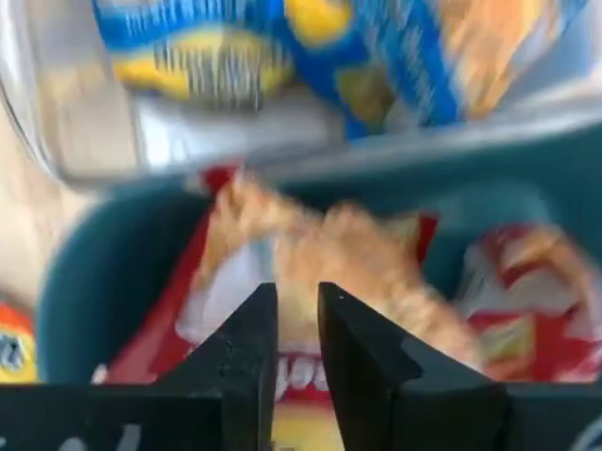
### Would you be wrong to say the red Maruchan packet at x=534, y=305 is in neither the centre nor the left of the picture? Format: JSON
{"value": "no"}

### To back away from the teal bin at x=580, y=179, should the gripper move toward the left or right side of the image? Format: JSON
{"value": "left"}

